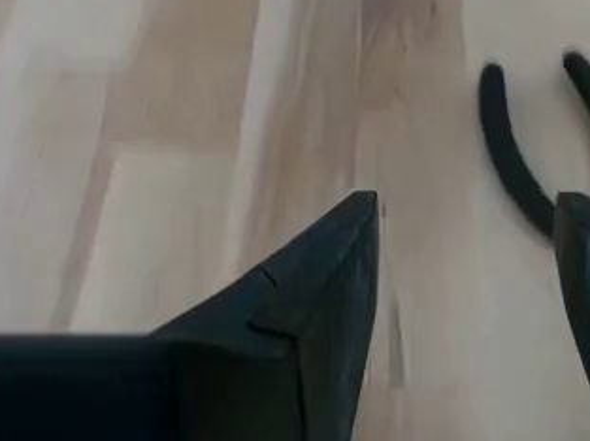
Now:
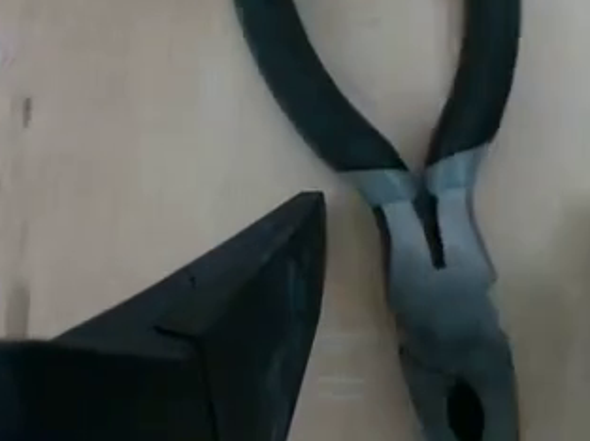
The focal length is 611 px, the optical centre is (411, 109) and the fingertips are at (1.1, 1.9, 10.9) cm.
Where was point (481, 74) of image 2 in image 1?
out of view
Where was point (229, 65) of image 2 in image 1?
[487, 189]
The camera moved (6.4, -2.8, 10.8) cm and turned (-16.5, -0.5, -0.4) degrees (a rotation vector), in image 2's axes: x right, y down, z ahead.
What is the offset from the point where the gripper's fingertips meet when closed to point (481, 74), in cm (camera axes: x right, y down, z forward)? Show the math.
Same point in image 1: out of view, so can't triangulate
Estimated depth ≈ 11.1 cm
Right of the camera = (x - centre x) * depth / focal length = (481 - 411) * 11.1 / 611 = 1.3 cm
Down from the camera = (y - centre y) * depth / focal length = (74 - 109) * 11.1 / 611 = -0.6 cm
Offset = (right, down, depth) - fingertips = (1.3, -0.6, 11.1) - (1.1, 1.9, 10.9) = (0.2, -2.5, 0.2) cm
Between the fingers? no
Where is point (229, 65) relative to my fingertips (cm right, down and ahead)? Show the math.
Same point in image 1: (487, 189)
Lens distortion: small
Without the rotation = (487, 189) rotated by (16.5, 0.5, 0.4) degrees = (493, 12)
Disparity in x = 493 - 229 = 264 px
Pixels from centre = 493 - 411 = 82 px
Depth = (focal length * move right - pixels from centre * move ahead) / disparity = (611 * 6.4 - 82 * 10.8) / 264 = (3910.4 - 885.6) / 264 = 3024.8 / 264 = 11.5 cm
Right of the camera = (x - centre x) * depth / focal length = (229 - 411) * 11.5 / 611 = -3.4 cm
Down from the camera = (y - centre y) * depth / focal length = (65 - 109) * 11.5 / 611 = -0.8 cm
Offset = (right, down, depth) - fingertips = (-3.4, -0.8, 11.5) - (1.1, 1.9, 10.9) = (-4.5, -2.7, 0.6) cm
Between the fingers? no
